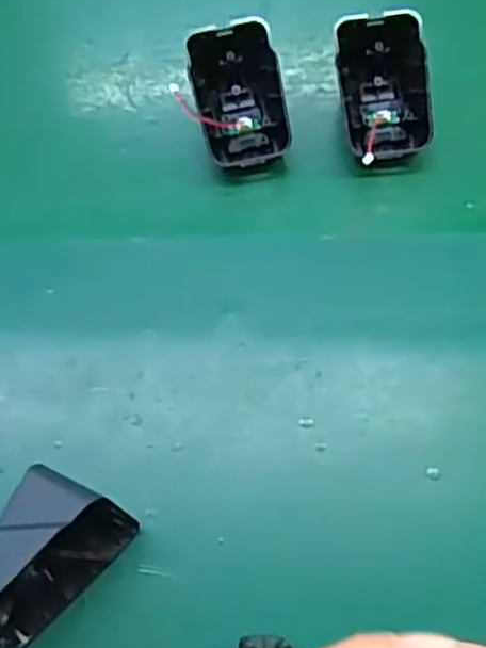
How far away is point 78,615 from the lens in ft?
0.96

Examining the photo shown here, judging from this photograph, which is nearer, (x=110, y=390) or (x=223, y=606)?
(x=223, y=606)

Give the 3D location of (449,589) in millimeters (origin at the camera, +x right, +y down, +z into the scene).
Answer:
(82, 106, 285)

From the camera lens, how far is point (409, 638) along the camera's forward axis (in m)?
0.18

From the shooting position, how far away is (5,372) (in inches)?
13.41

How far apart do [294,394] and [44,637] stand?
0.469 feet

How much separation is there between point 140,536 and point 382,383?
124 mm

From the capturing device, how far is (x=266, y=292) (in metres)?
0.35

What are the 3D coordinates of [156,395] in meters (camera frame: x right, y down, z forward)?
(-0.039, 0.032, 0.328)

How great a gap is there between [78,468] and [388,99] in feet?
0.79

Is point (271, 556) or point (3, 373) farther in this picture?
point (3, 373)

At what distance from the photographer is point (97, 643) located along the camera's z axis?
289 millimetres

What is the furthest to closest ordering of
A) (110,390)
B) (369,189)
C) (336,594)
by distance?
(369,189)
(110,390)
(336,594)

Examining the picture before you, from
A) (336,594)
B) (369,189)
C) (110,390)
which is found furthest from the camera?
(369,189)

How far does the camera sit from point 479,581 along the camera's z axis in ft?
0.94

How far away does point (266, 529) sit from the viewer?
30.0 cm

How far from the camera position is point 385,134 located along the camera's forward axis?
38.1 cm

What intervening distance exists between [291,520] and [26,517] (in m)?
0.11

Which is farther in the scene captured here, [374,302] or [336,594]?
[374,302]

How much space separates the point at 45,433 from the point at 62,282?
0.07 metres

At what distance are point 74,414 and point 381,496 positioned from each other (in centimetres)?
14.0

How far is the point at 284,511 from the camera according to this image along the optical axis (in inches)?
11.92

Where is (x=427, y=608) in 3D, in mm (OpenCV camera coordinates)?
(73, 113, 283)
